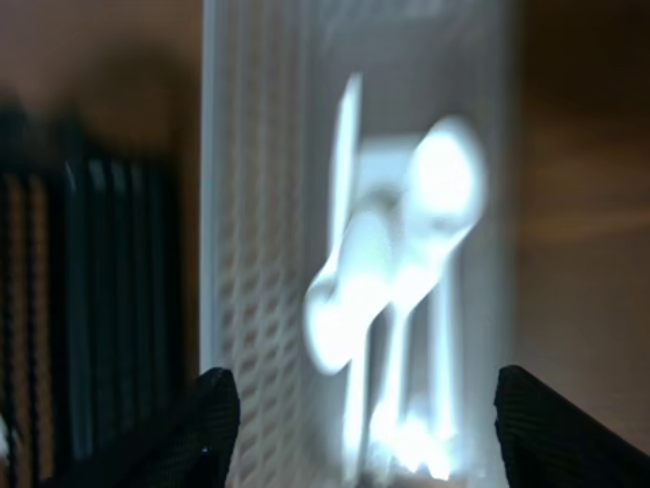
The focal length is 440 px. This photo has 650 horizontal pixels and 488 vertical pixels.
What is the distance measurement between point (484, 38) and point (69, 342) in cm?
33.4

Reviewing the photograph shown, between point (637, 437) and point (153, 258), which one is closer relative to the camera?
point (637, 437)

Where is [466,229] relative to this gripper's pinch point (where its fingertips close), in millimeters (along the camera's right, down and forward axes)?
(70, -42, 141)

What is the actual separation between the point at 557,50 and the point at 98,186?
0.843 ft

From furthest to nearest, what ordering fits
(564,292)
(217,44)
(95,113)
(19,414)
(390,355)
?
(95,113) > (19,414) > (390,355) > (564,292) > (217,44)

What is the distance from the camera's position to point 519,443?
3.35 inches

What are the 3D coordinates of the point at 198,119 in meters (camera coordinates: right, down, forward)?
(-0.085, -0.085, 0.306)

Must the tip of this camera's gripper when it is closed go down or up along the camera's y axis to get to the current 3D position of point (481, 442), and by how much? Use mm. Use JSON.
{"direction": "down", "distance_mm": 76}

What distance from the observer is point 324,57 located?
271mm

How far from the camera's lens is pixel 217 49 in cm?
19.9

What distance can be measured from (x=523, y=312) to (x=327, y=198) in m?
0.13

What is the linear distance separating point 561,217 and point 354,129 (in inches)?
4.99

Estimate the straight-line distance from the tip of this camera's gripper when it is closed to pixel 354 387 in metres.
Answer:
0.18

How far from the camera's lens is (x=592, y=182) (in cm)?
21.4

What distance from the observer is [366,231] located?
25.9cm

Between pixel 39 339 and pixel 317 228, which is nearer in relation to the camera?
pixel 317 228

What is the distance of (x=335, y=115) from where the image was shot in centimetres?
26.8

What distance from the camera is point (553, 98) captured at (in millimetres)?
220

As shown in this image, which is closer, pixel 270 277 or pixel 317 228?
pixel 270 277

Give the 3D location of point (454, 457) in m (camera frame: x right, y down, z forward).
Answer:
(0.074, 0.121, 0.244)

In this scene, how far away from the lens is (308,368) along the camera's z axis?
0.28m

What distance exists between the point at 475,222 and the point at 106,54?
295mm

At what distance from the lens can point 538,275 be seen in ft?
0.74

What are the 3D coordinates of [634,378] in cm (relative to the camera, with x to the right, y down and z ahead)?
(15.6, 6.8, 20.8)

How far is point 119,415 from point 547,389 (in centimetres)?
24.8

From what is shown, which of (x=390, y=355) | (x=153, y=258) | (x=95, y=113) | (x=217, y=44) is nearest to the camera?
(x=217, y=44)

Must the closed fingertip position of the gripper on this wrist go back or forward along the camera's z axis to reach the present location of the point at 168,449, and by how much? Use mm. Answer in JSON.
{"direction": "back", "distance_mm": 26}
